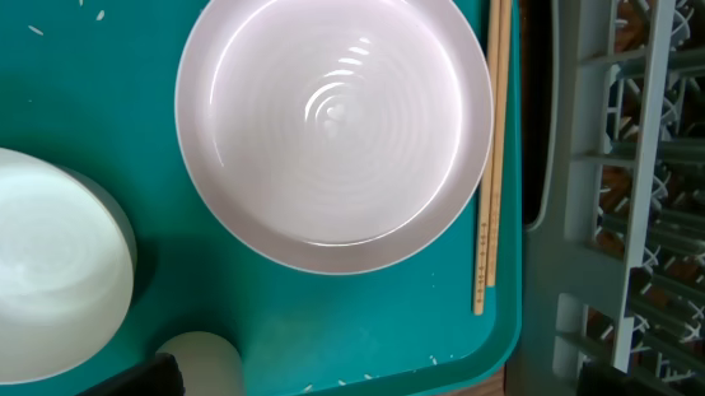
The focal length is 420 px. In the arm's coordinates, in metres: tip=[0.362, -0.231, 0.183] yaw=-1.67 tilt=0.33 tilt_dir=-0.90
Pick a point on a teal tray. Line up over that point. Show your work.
Teal tray: at (75, 84)
Going straight down, the gripper lands at: (311, 220)
Error right in the image ≈ -0.126 m
Error up in the image ≈ 0.080 m
Image right, in the arm's axes = (cos(yaw), sin(yaw)) = (cos(-1.67), sin(-1.67)) = (-0.099, -0.995)
Image up, in the arm's axes = (-sin(yaw), cos(yaw)) = (0.995, -0.099)
Move = error right · image right + error up · image up = -0.126 · (-0.099, -0.995) + 0.080 · (0.995, -0.099) = (0.092, 0.117) m
Goal = tip + move = (0.362, -0.231) + (0.092, 0.117) = (0.454, -0.114) m
Distance to move = √(0.092² + 0.117²) = 0.149 m
Already lined up (within 0.02 m)? 0.149 ≥ 0.02, so no
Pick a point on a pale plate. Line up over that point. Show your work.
Pale plate: at (335, 94)
Going straight down, the gripper lands at: (311, 220)
Error right in the image ≈ 0.016 m
Error up in the image ≈ 0.077 m
Image right, in the arm's axes = (cos(yaw), sin(yaw)) = (cos(-1.67), sin(-1.67)) = (-0.099, -0.995)
Image up, in the arm's axes = (-sin(yaw), cos(yaw)) = (0.995, -0.099)
Move = error right · image right + error up · image up = 0.016 · (-0.099, -0.995) + 0.077 · (0.995, -0.099) = (0.075, -0.024) m
Goal = tip + move = (0.362, -0.231) + (0.075, -0.024) = (0.437, -0.255) m
Distance to move = √(0.075² + (-0.024)²) = 0.079 m
Already lined up (within 0.02 m)? 0.079 ≥ 0.02, so no
